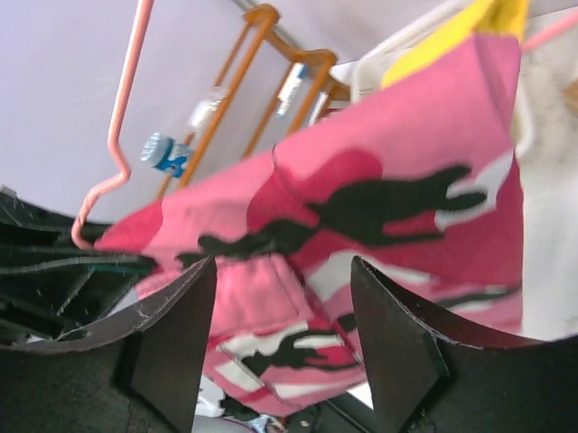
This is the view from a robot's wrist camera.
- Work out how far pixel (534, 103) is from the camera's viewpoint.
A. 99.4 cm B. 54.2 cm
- B
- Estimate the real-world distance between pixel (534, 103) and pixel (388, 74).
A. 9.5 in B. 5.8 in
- A
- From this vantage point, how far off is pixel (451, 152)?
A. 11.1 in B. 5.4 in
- B
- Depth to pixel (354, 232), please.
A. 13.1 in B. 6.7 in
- B
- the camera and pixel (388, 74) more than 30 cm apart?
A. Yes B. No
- A
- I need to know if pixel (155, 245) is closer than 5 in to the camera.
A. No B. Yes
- A
